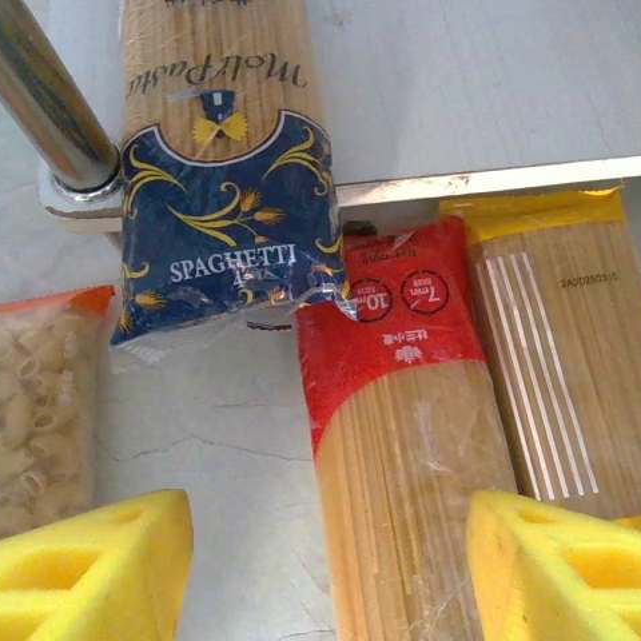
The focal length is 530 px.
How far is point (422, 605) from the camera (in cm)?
18.9
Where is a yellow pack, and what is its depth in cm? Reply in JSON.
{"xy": [573, 374], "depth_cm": 22.3}
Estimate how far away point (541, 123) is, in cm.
22.1
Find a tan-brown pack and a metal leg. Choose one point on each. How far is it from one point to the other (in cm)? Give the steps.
Tan-brown pack: pixel (226, 200), depth ≈ 17.0 cm
Metal leg: pixel (26, 94), depth ≈ 15.6 cm
Gap across the image ≈ 6.5 cm
Depth gap = 17.0 - 15.6 = 1.4 cm
Distance = √(gap across the image² + depth gap²) = √(6.5² + 1.4²) = 6.6 cm
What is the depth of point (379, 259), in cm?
23.8
